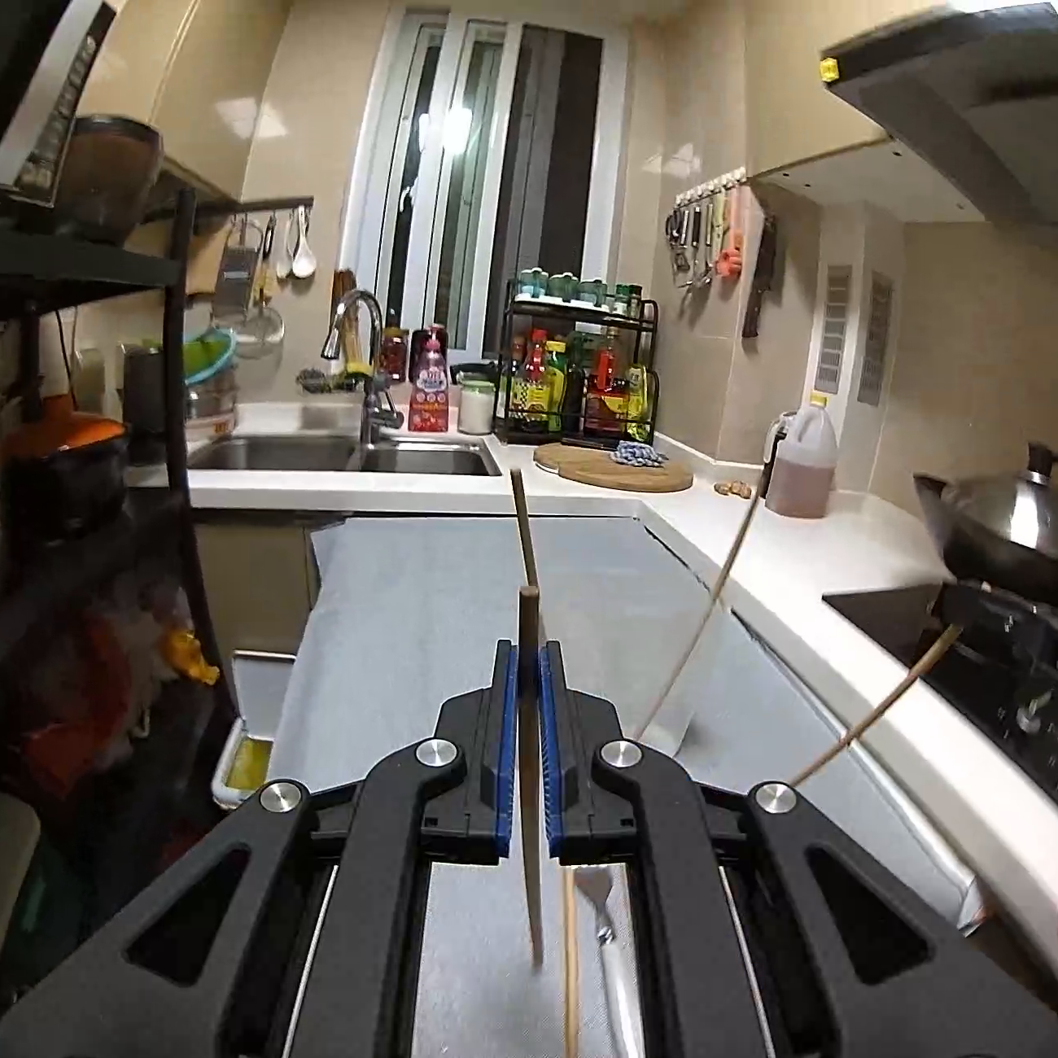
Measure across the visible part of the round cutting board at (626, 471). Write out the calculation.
Actual size ~ 27.6 cm
Edges: (562, 463), (692, 481)
Size in pixels = sqrt((692 - 562)**2 + (481 - 463)**2) = 131 px
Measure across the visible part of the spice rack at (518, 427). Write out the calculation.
Actual size ~ 40.9 cm
Edges: (497, 361), (653, 368)
Size in pixels = sqrt((653 - 497)**2 + (368 - 361)**2) = 156 px
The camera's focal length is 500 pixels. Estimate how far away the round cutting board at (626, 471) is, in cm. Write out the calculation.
Depth = focal length * actual size / size in pixels = 500 * 27.6 / 131 = 105.3 cm
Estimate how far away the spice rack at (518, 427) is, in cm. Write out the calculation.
Depth = focal length * actual size / size in pixels = 500 * 40.9 / 156 = 131.1 cm
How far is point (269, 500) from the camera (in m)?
0.761
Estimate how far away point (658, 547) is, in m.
0.791
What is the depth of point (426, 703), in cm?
41.9
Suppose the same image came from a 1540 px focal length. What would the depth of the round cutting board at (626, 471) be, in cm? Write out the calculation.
Depth = focal length * actual size / size in pixels = 1540 * 27.6 / 131 = 324.5 cm
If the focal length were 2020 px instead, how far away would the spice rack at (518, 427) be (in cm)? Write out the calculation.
Depth = focal length * actual size / size in pixels = 2020 * 40.9 / 156 = 529.6 cm
